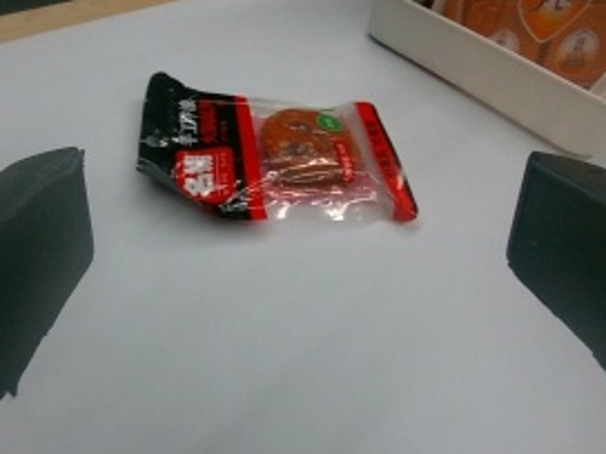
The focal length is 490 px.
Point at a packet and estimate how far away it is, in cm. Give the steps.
Pixel: (264, 159)
Endpoints: (141, 138), (404, 175)
Size in pixels = √((404 - 141)² + (175 - 138)²) = 266 px
Actual size ≈ 15.5 cm
Distance from the camera = focal length × actual size / size in pixels = 490 × 15.5 / 266 = 28.6 cm
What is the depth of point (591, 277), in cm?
7.6
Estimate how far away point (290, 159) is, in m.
0.276
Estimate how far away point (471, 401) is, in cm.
21.0
